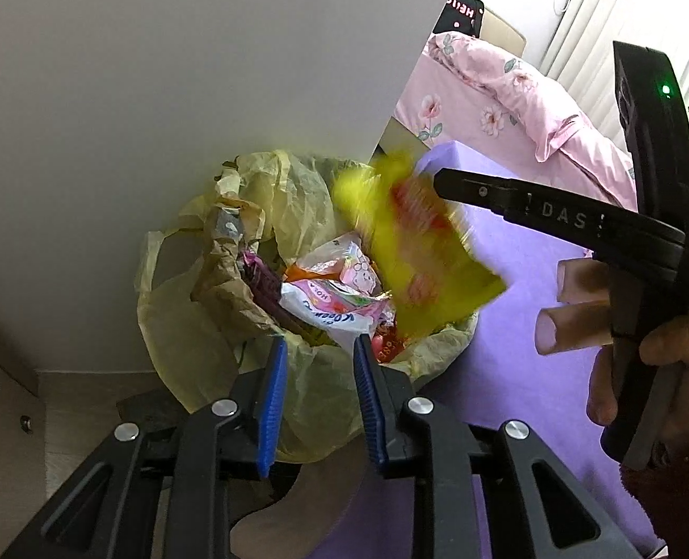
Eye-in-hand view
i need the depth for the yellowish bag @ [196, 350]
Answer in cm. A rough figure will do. 22
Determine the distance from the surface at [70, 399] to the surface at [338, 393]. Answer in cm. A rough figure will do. 62
